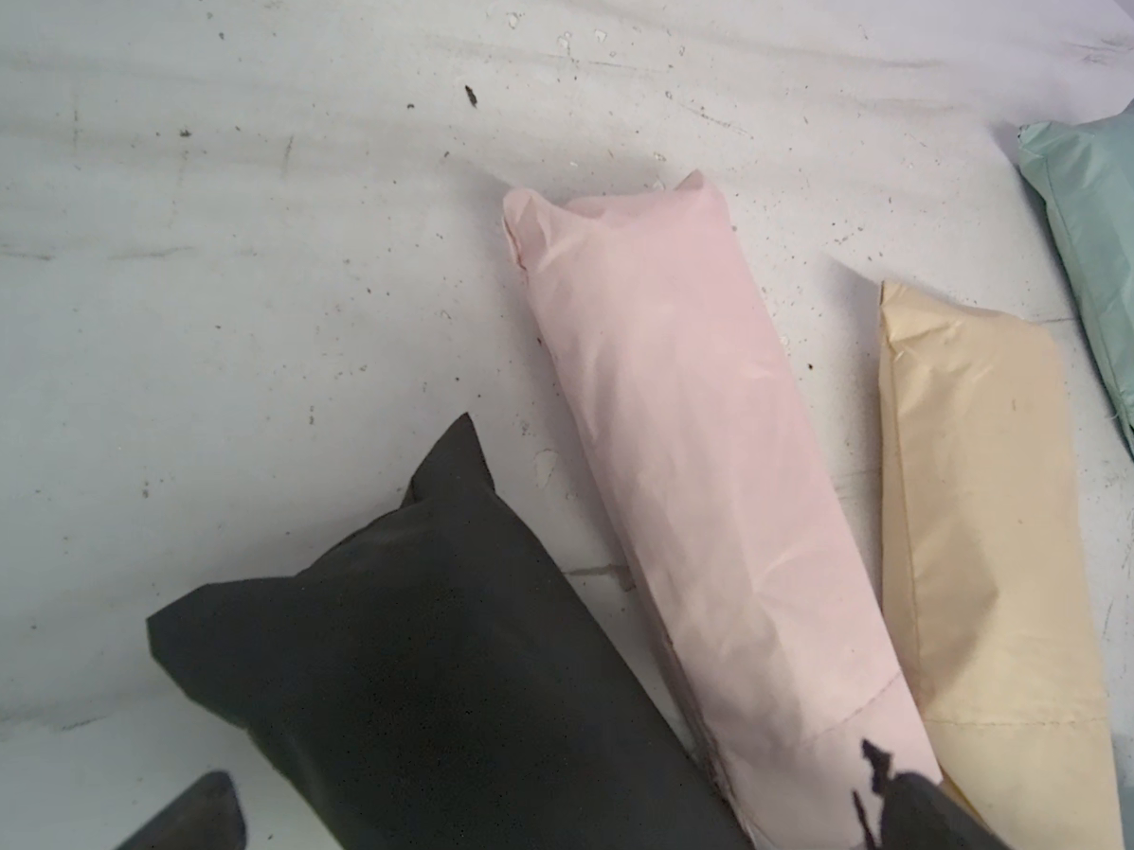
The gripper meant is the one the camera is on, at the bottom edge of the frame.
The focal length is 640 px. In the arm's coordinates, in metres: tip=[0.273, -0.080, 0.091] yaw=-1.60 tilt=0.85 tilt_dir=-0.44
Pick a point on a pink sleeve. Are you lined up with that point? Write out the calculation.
Pink sleeve: at (699, 500)
Where the gripper would land, going straight down: (447, 747)
Offset right in the image ≈ 0.049 m
Offset up in the image ≈ 0.054 m
Image right, in the arm's axes = (cos(yaw), sin(yaw)) = (cos(-1.60), sin(-1.60)) = (-0.029, -1.000)
Image up, in the arm's axes = (-sin(yaw), cos(yaw)) = (1.000, -0.029)
Move = offset right × image right + offset up × image up = 0.049 × (-0.029, -1.000) + 0.054 × (1.000, -0.029) = (0.053, -0.051) m
Goal = tip + move = (0.273, -0.080) + (0.053, -0.051) = (0.326, -0.131) m
Length of the move = √(0.053² + (-0.051)²) = 0.074 m
Lined up (within 0.02 m)? 0.074 ≥ 0.02, so no
